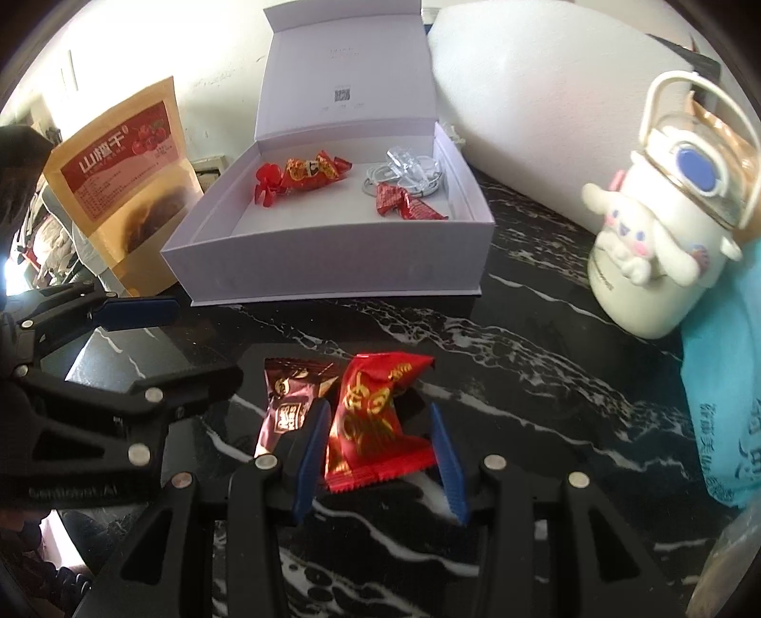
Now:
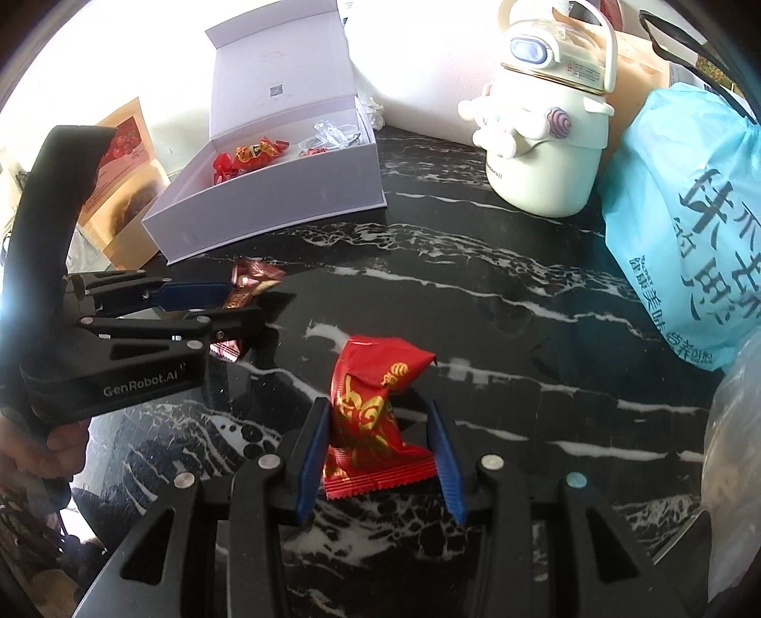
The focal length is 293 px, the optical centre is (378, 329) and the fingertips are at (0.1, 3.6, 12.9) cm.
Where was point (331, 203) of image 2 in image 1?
[417, 280]
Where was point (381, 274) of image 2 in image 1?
[478, 404]
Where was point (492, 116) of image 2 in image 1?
[633, 228]
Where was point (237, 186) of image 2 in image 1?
[301, 236]
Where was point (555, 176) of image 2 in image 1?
[666, 306]
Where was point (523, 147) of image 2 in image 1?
[653, 274]
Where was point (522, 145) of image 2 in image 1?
[653, 272]
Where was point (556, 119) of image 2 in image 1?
[701, 262]
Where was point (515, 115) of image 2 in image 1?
[659, 238]
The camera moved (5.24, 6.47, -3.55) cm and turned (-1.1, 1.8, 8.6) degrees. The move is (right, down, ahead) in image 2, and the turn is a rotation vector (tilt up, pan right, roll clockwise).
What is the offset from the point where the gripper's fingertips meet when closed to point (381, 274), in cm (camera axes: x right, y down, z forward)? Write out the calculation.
In image 1: (478, 404)
Lens distortion: small
Without the rotation = (478, 404) rotated by (1.1, -1.8, -8.6) degrees = (477, 382)
Disparity in y = 382 - 274 = 108 px
Pixels from centre = 382 - 329 = 53 px
Depth = (focal length * move down - pixels from centre * move ahead) / disparity = (293 * 6.47 - 53 * (-3.55)) / 108 = (1895.71 - (-188.15)) / 108 = 2083.86 / 108 = 19.3 cm
Right of the camera = (x - centre x) * depth / focal length = (381 - 378) * 19.3 / 293 = 0.2 cm
Down from the camera = (y - centre y) * depth / focal length = (274 - 329) * 19.3 / 293 = -3.6 cm
From the fingertips = (right, down, depth) - fingertips = (0.2, -3.6, 19.3) - (0.1, 3.6, 12.9) = (0.1, -7.2, 6.4) cm
If I closed now, would that point be between the fingertips? no
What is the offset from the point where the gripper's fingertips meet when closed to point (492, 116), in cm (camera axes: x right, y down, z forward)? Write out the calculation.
In image 1: (633, 228)
Lens distortion: too large to triangulate
Depth: about 14.8 cm
Right of the camera: about 7.7 cm
Down from the camera: about -14.3 cm
From the fingertips = (right, down, depth) - fingertips = (7.7, -14.3, 14.8) - (0.1, 3.6, 12.9) = (7.6, -17.9, 1.9) cm
If I closed now, would that point be between the fingertips? no
